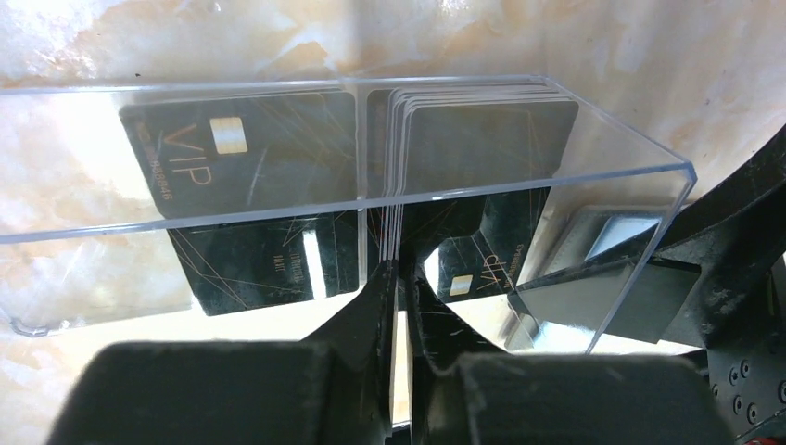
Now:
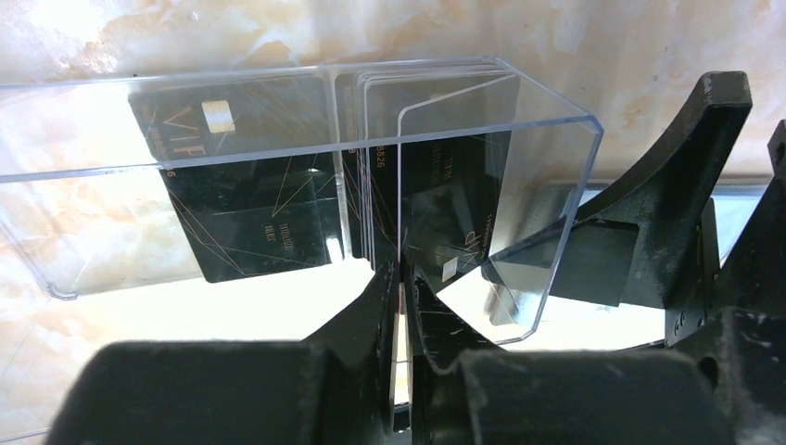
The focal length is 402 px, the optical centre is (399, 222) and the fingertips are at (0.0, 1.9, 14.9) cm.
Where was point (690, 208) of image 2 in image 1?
[766, 253]
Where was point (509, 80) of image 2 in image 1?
[566, 106]
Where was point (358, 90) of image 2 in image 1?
[394, 111]
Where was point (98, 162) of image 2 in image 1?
[84, 177]
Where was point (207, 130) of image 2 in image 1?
[214, 150]
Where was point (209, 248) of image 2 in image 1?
[207, 279]
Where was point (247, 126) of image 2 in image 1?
[262, 147]
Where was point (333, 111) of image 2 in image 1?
[361, 131]
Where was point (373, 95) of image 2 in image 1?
[416, 121]
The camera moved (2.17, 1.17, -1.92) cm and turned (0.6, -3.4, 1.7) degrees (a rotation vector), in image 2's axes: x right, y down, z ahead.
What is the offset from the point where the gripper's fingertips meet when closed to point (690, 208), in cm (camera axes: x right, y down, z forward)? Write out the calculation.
In image 1: (766, 253)
Lens distortion: small
With the camera's turn undone = (766, 253) rotated by (-0.6, 3.4, -1.7) degrees = (813, 247)
Shift in x = 813 - 690 = 123 px
Pixels from centre = 813 - 399 = 414 px
Depth = (focal length * move right - pixels from centre * move ahead) / shift = (402 * 2.17 - 414 * (-1.92)) / 123 = (872.34 - (-794.88)) / 123 = 1667.22 / 123 = 13.6 cm
Right of the camera ≈ 10.0 cm
Down from the camera ≈ -0.5 cm
Offset = (right, down, depth) - fingertips = (10.0, -0.5, 13.6) - (0.0, 1.9, 14.9) = (10.0, -2.4, -1.3) cm
Is that point where the fingertips would close? no
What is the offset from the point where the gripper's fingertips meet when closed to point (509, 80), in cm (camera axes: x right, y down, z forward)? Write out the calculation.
In image 1: (566, 106)
Lens distortion: small
With the camera's turn undone = (566, 106) rotated by (-0.6, 3.4, -1.7) degrees = (591, 102)
Shift in x = 591 - 509 = 82 px
Pixels from centre = 591 - 399 = 192 px
Depth = (focal length * move right - pixels from centre * move ahead) / shift = (402 * 2.17 - 192 * (-1.92)) / 82 = (872.34 - (-368.64)) / 82 = 1240.98 / 82 = 15.1 cm
Right of the camera = (x - centre x) * depth / focal length = (509 - 399) * 15.1 / 402 = 4.1 cm
Down from the camera = (y - centre y) * depth / focal length = (80 - 222) * 15.1 / 402 = -5.3 cm
Offset = (right, down, depth) - fingertips = (4.1, -5.3, 15.1) - (0.0, 1.9, 14.9) = (4.1, -7.2, 0.2) cm
Is that point where the fingertips would close? no
